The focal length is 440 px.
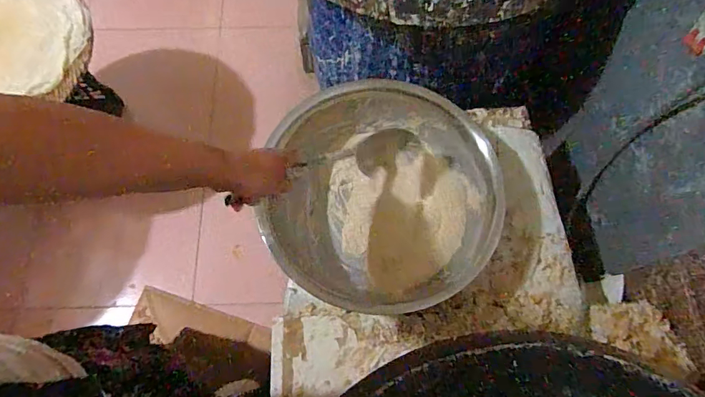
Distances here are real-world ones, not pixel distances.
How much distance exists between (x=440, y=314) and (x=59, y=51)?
1.014 meters

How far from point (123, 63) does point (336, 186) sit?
1242 mm

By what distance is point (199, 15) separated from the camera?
1735 millimetres

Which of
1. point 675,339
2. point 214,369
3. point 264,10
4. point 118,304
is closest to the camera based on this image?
point 675,339

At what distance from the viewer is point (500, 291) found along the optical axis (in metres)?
0.719

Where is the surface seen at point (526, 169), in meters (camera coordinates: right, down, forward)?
(0.314, -0.052, 0.790)

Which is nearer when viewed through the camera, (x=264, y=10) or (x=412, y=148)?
(x=412, y=148)

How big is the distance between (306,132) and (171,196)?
2.738ft

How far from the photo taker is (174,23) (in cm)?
172.9

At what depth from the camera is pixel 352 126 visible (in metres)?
0.783

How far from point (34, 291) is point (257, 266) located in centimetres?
63.9

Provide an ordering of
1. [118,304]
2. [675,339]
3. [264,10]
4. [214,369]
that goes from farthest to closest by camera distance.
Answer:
1. [264,10]
2. [118,304]
3. [214,369]
4. [675,339]

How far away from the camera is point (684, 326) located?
66.7cm

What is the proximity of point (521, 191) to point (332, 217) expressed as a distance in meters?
0.341

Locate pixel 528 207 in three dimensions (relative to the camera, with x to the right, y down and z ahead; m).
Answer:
(0.308, 0.016, 0.767)

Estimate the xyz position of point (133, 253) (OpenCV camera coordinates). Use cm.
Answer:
(-68.5, 17.2, 136.7)

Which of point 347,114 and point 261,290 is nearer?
point 347,114

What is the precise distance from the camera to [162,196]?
4.688 feet

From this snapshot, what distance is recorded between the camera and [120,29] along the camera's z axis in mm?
1684

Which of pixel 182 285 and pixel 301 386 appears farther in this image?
pixel 182 285

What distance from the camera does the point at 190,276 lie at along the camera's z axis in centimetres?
132.9

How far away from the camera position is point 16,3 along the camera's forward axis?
3.458 feet

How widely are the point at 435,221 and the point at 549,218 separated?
0.204 metres
